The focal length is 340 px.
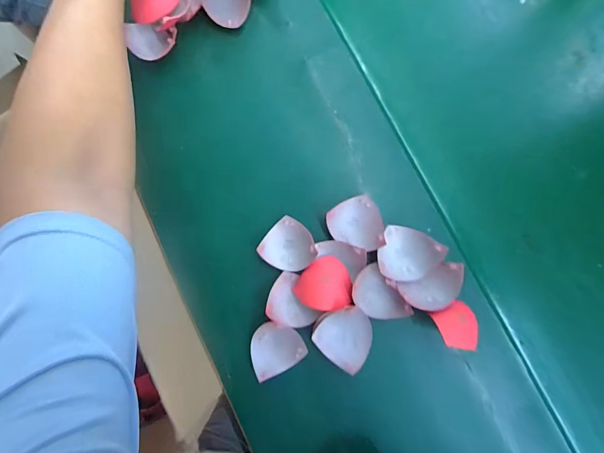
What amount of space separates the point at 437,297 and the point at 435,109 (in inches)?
21.46

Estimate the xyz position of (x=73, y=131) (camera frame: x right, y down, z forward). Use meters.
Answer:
(-0.157, -0.066, 0.219)

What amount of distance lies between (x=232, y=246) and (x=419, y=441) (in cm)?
29.8

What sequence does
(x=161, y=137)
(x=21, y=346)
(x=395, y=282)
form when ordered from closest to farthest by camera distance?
(x=21, y=346) → (x=395, y=282) → (x=161, y=137)

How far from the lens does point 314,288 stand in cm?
37.2

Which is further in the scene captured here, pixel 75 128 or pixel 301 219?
pixel 301 219

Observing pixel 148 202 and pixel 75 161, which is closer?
pixel 75 161

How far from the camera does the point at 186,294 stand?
40.0 centimetres

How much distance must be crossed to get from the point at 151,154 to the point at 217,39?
16.3cm

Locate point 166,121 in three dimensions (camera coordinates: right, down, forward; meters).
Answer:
(-0.165, -0.128, 0.398)

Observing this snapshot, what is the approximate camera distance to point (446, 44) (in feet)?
2.317

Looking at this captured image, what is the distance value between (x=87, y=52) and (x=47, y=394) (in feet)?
0.773

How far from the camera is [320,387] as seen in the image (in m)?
0.390

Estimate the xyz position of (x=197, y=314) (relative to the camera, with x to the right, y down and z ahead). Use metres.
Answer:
(-0.127, 0.105, 0.399)

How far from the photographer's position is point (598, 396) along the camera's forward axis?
2.164 ft

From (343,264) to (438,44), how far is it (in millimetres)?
578

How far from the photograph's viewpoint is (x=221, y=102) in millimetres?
410

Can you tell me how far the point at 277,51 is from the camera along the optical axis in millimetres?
410

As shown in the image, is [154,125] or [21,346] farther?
[154,125]

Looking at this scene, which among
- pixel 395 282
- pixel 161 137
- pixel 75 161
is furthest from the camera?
pixel 161 137

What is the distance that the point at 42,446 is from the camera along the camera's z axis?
0.518 ft

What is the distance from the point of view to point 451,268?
14.00 inches
